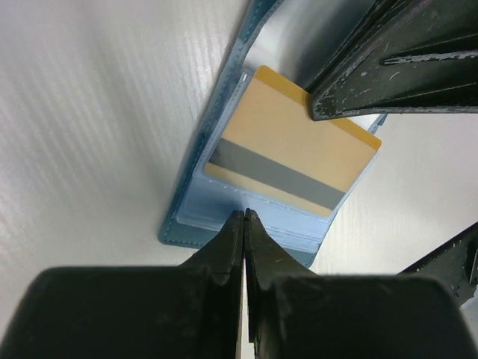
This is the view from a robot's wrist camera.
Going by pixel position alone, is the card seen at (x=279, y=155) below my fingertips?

No.

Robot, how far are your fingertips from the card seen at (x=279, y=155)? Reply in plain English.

I'd put it at 1.4 in.

